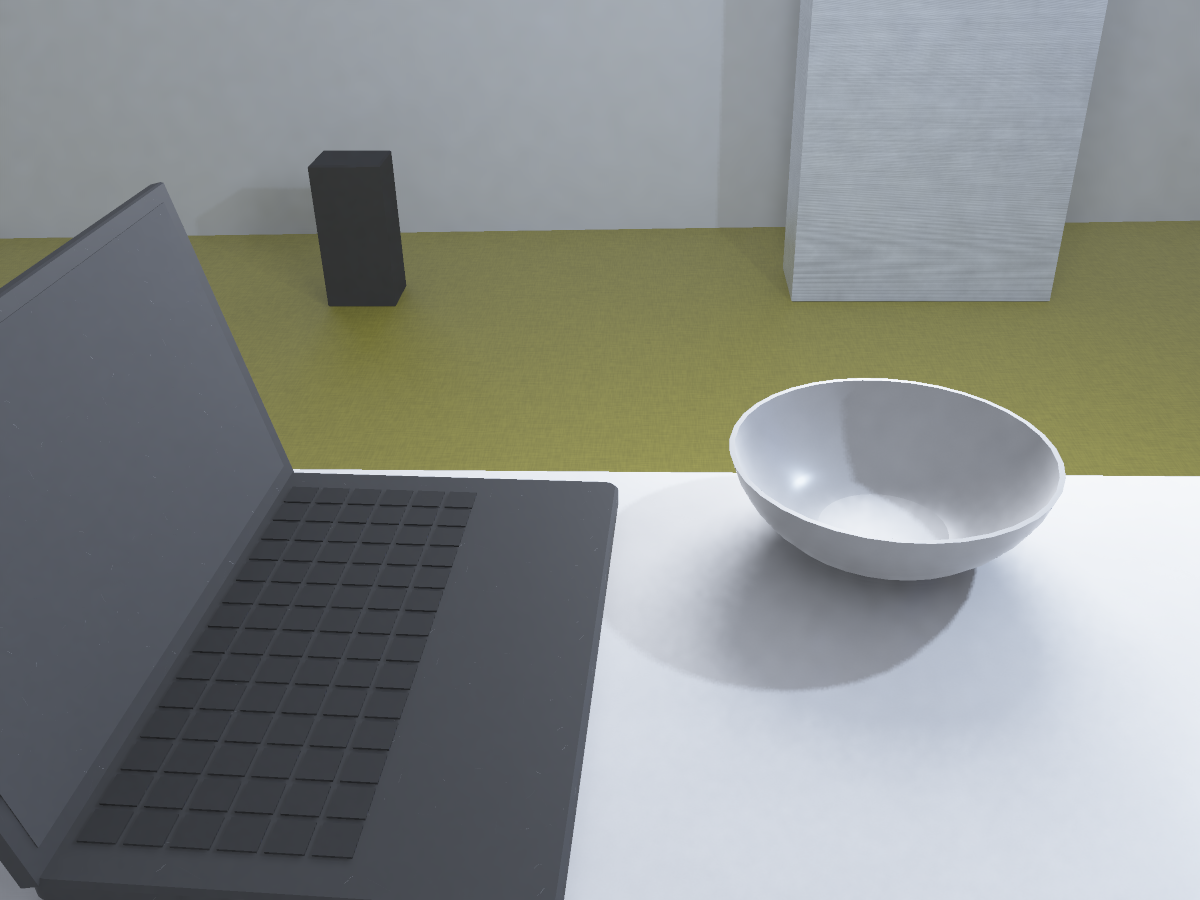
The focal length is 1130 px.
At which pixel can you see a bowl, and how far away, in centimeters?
[895,475], 67.5 centimeters

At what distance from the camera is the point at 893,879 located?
435 mm

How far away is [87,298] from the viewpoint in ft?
1.704

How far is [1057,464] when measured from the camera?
1.952 feet

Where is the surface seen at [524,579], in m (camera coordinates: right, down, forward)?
(-0.039, 0.067, 0.587)

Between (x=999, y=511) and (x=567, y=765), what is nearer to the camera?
(x=567, y=765)

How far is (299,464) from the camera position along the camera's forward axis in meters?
2.016

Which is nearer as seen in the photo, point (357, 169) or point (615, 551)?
point (615, 551)

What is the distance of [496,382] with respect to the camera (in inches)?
89.95

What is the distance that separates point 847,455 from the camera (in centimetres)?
68.2

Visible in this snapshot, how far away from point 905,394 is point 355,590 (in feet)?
1.127

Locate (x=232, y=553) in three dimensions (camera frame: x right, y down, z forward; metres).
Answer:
(-0.197, 0.055, 0.603)

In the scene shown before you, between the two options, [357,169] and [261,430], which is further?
[357,169]

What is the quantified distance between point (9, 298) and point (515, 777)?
0.952 feet

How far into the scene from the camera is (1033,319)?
8.218 ft

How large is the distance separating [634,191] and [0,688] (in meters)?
2.735

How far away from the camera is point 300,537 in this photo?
0.623m

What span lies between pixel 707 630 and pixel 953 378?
72.13 inches
